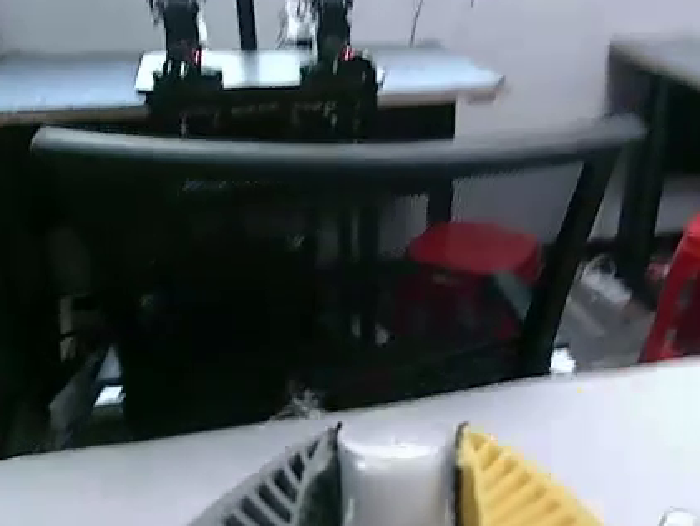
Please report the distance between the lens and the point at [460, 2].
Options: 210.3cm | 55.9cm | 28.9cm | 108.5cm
210.3cm
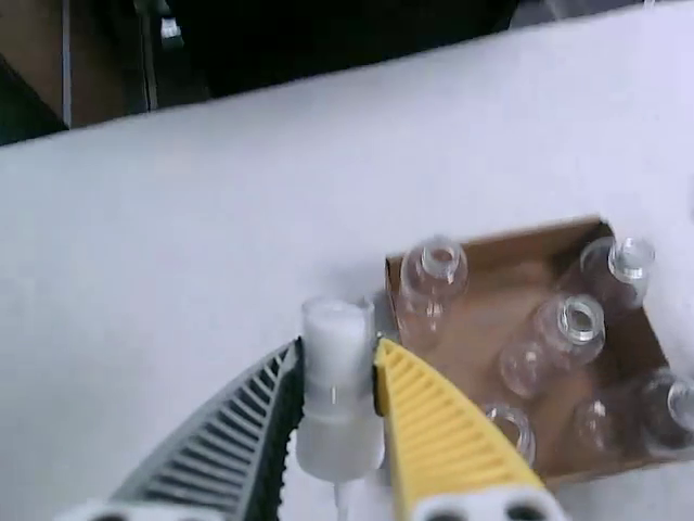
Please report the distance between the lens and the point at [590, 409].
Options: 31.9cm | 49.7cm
31.9cm
